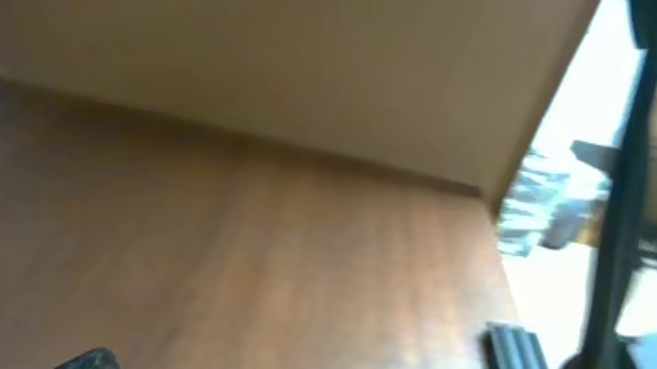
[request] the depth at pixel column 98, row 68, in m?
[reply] Pixel column 98, row 68 sits about 0.878 meters away.
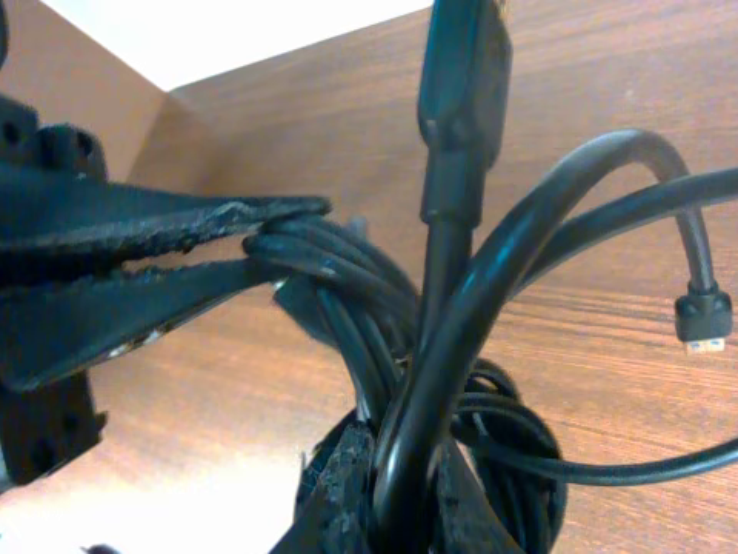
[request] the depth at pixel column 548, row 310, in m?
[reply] Pixel column 548, row 310 sits about 0.398 meters away.
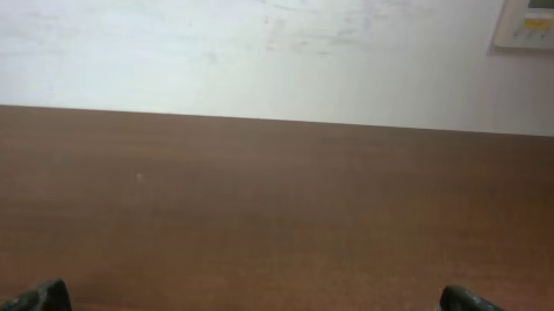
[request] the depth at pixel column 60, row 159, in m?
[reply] Pixel column 60, row 159 sits about 0.468 meters away.
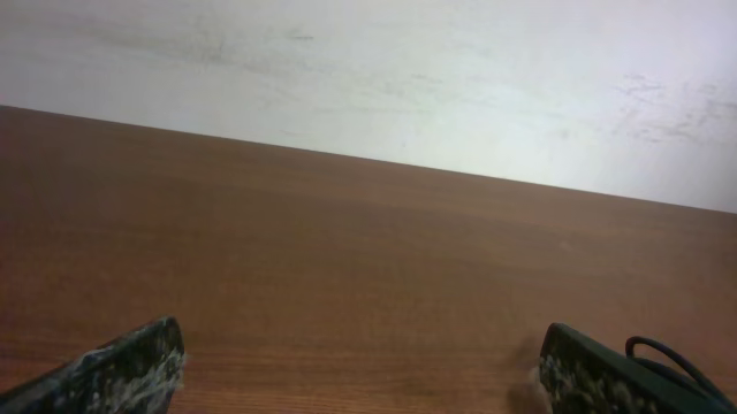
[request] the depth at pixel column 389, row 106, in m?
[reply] Pixel column 389, row 106 sits about 0.590 meters away.
